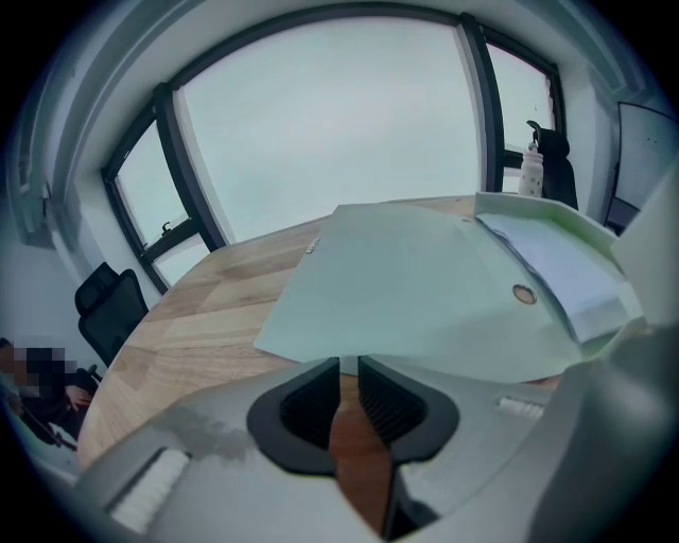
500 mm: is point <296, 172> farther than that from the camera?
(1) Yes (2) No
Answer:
1
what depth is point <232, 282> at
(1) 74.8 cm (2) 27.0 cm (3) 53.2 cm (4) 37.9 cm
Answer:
2
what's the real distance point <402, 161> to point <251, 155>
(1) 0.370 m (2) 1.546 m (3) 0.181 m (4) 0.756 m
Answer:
4
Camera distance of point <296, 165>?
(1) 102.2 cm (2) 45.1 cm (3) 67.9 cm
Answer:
3
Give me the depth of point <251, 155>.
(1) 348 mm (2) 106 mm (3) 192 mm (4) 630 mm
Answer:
4
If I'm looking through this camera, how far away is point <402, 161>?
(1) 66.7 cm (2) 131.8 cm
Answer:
1
